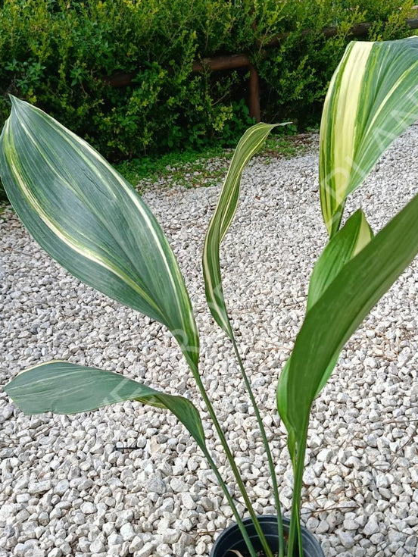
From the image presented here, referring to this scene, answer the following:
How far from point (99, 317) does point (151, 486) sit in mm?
919

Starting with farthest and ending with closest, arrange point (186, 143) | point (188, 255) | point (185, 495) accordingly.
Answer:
point (186, 143) > point (188, 255) > point (185, 495)

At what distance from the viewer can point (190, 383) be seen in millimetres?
1812

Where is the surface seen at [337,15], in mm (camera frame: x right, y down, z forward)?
(877, -1792, 4046)

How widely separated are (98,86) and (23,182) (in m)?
2.62

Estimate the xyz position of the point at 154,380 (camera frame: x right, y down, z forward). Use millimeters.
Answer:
(-170, 319, 1843)

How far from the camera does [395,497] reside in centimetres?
135

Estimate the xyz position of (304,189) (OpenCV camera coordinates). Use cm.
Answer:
(52, -49, 324)

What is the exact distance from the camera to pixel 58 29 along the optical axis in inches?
122

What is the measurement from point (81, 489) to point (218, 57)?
113 inches

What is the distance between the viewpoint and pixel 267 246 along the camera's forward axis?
2669 millimetres

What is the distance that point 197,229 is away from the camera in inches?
112

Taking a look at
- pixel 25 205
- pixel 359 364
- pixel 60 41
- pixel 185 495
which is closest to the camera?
pixel 25 205

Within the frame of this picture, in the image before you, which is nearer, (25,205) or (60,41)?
(25,205)

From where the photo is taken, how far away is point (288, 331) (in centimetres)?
204

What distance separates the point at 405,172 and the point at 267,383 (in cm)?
211

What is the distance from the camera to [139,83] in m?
3.39

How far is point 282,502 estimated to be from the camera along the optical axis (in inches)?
53.3

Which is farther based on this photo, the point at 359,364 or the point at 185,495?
the point at 359,364

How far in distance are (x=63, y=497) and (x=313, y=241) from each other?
167 cm

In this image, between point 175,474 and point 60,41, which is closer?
point 175,474

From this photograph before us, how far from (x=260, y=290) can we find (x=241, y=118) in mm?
1894

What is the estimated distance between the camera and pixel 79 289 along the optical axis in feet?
7.95
